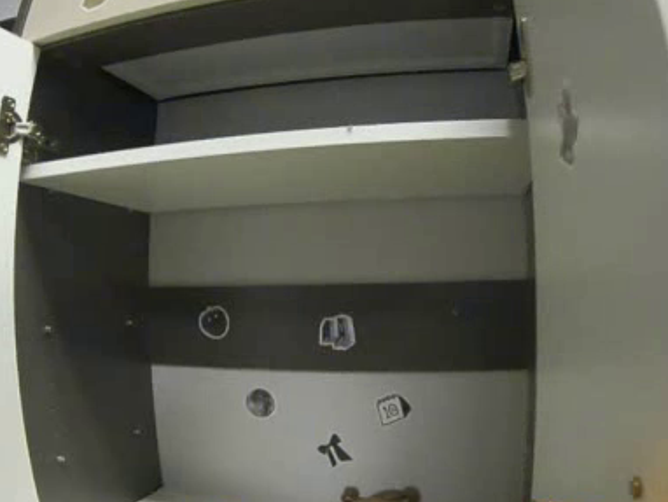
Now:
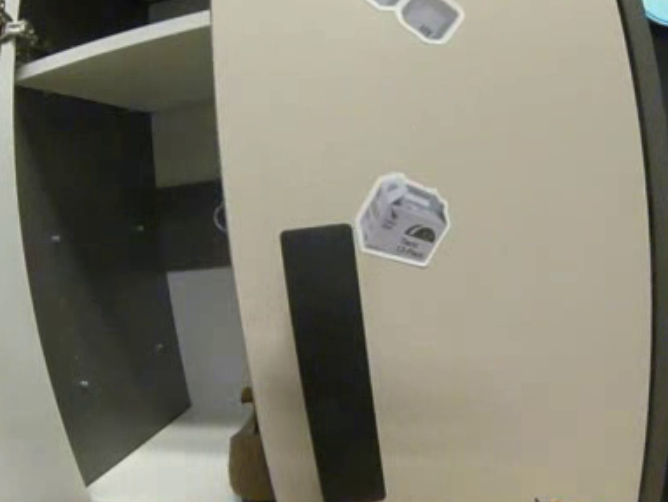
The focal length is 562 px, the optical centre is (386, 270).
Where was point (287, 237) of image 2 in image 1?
moved
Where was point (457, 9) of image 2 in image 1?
moved
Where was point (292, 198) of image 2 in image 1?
moved
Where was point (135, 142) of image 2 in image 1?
[133, 241]
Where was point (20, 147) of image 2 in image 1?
[20, 242]
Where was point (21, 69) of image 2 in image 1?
[27, 169]
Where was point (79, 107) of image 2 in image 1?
[81, 206]
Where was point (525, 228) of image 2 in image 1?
moved
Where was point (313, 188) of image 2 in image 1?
moved
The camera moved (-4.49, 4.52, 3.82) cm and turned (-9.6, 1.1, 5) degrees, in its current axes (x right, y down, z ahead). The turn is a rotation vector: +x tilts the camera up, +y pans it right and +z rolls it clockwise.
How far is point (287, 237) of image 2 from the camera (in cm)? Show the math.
In image 1: it moved, so can't triangulate
Depth ~ 30.1 cm
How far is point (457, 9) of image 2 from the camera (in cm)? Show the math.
In image 1: it moved, so can't triangulate
Depth ~ 30.5 cm
